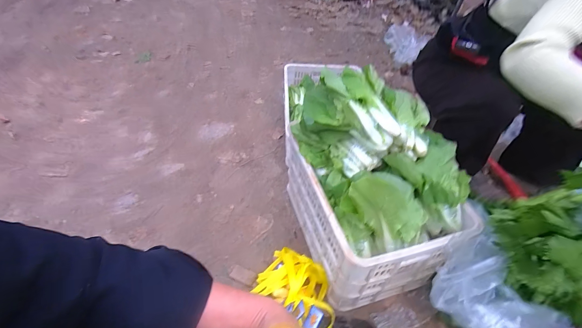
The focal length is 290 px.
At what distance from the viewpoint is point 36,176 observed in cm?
112.5

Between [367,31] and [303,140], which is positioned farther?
[367,31]

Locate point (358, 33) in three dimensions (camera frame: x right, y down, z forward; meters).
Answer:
(0.554, -1.071, 2.368)

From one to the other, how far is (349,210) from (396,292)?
0.358m

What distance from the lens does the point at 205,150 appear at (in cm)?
126.0

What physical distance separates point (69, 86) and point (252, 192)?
122.8 cm

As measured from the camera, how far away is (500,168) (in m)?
1.185

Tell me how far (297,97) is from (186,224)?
78.0 cm

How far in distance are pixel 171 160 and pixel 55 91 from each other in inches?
34.65

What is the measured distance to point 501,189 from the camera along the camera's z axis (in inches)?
47.14

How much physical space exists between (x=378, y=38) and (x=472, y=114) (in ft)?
5.632

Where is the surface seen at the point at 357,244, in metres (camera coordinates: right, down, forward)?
(0.173, 0.210, 0.754)

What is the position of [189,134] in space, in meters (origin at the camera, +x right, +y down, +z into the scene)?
(-0.461, -0.133, 1.317)

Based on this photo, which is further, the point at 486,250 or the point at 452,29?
the point at 452,29

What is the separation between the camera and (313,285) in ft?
2.730

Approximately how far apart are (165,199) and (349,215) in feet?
2.333

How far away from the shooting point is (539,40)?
0.585 meters

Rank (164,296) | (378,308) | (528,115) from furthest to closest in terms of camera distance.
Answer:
(528,115) → (378,308) → (164,296)

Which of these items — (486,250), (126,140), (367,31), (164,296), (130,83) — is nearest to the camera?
(164,296)

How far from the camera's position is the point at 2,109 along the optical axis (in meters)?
1.394

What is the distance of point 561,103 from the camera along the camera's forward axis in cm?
51.9

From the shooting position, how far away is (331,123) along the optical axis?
739 mm

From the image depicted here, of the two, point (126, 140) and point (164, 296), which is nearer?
point (164, 296)
